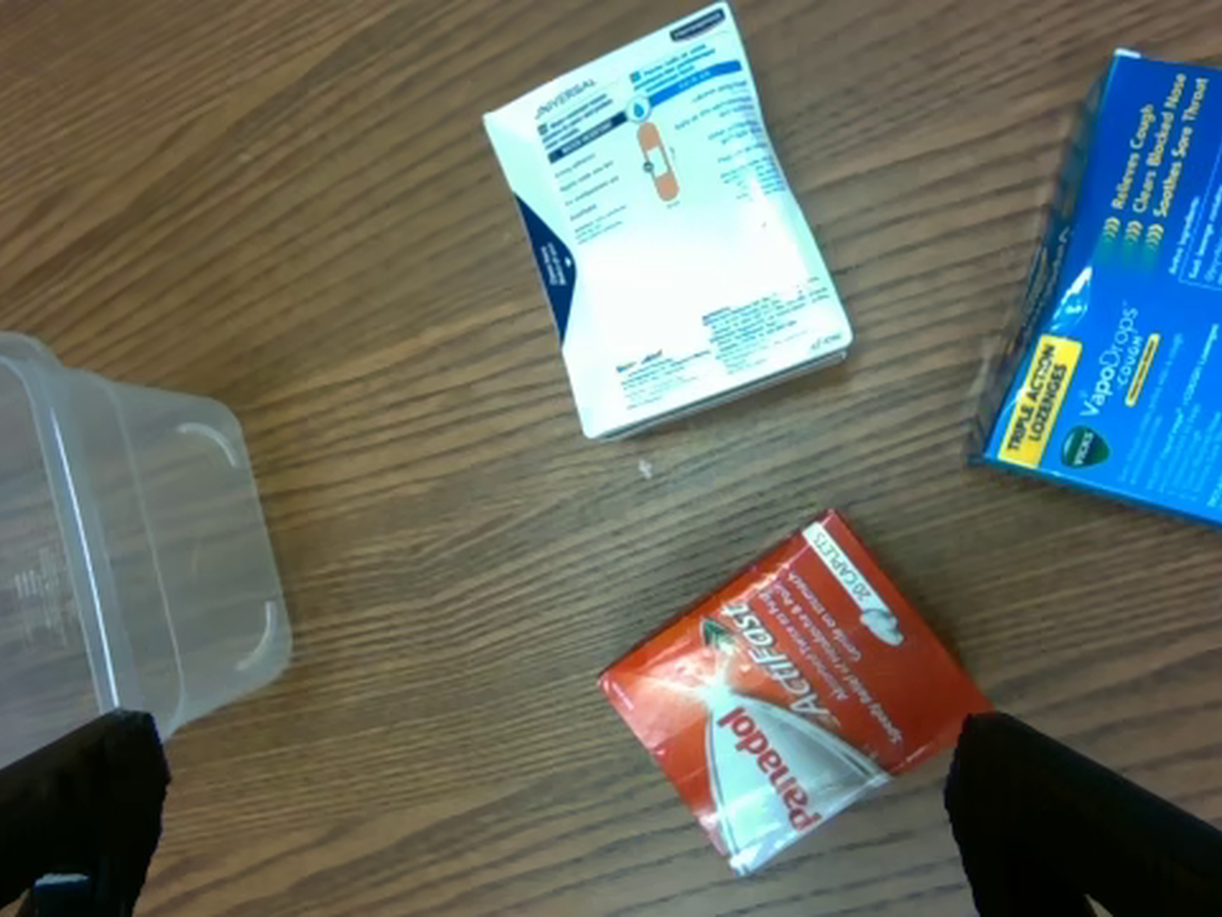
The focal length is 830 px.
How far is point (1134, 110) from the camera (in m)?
0.214
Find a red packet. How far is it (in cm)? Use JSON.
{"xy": [793, 691], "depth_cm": 23.3}
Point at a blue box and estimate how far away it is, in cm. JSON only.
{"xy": [1172, 398], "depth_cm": 20.7}
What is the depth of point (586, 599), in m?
0.283
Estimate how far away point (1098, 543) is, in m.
0.239
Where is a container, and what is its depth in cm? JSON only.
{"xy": [6, 513], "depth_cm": 35.7}
